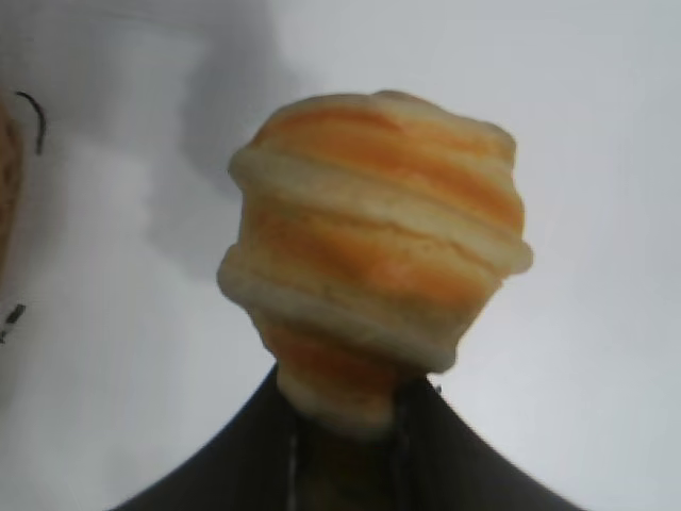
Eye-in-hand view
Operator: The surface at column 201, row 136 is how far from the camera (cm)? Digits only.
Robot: 33.1
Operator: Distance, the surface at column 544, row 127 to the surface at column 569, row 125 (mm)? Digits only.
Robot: 17
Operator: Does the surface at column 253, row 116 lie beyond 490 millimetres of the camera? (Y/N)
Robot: N
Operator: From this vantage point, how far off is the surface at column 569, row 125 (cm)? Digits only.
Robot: 35.7
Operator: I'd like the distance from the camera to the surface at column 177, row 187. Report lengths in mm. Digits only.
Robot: 328
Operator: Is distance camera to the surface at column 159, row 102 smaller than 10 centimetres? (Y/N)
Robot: N
